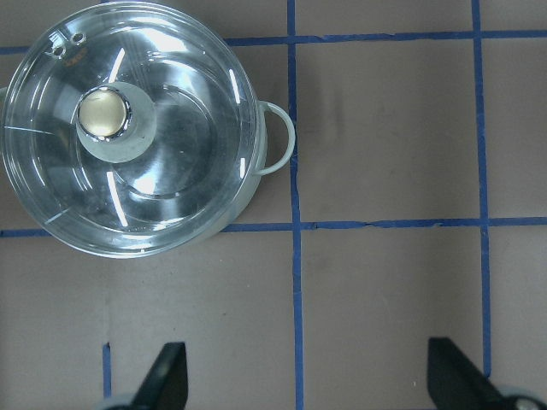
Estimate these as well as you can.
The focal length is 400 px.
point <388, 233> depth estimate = 494 millimetres
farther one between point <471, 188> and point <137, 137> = point <471, 188>
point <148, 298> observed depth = 502 millimetres
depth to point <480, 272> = 492 millimetres
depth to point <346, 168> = 496 millimetres
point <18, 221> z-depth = 507 millimetres
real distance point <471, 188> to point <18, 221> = 575 millimetres
